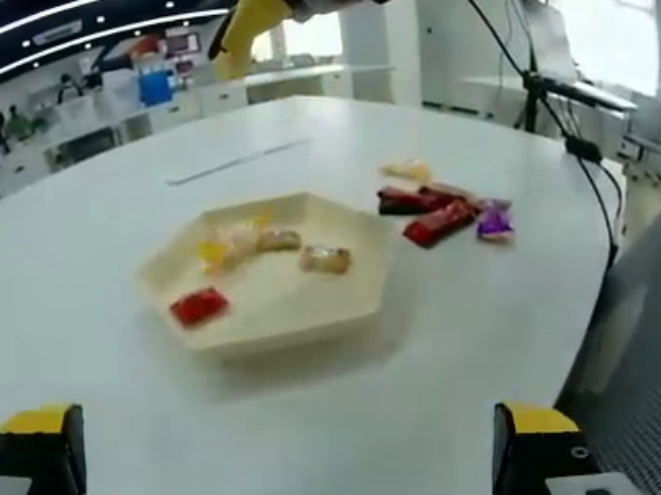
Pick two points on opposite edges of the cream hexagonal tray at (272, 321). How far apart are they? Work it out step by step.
Actual size ≈ 20.7 cm
Edge pixels: (149, 295), (386, 252)
Size in pixels = √((386 − 149)² + (295 − 252)²) = 241 px
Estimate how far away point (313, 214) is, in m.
0.361
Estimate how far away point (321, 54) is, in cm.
495.9
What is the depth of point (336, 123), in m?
0.802
